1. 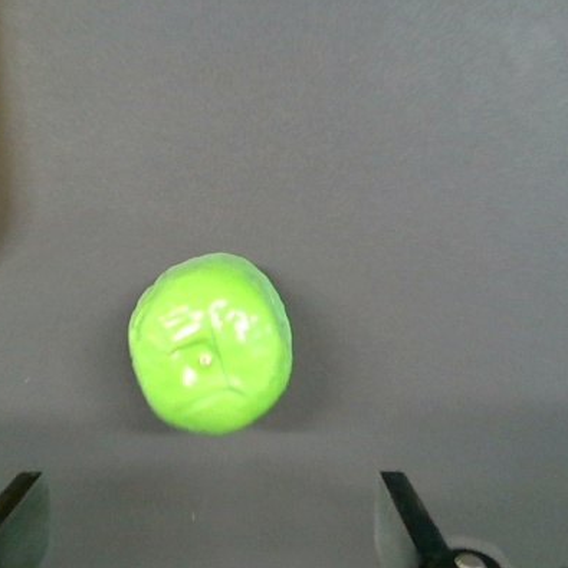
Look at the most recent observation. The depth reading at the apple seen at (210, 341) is 214 millimeters.
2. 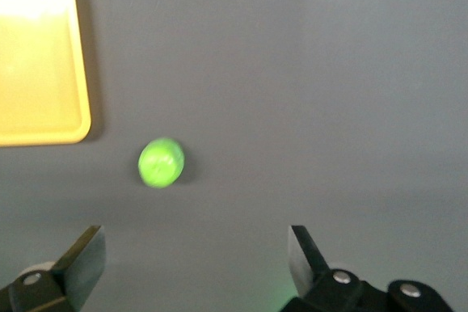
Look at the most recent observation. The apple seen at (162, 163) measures 84 millimeters across.
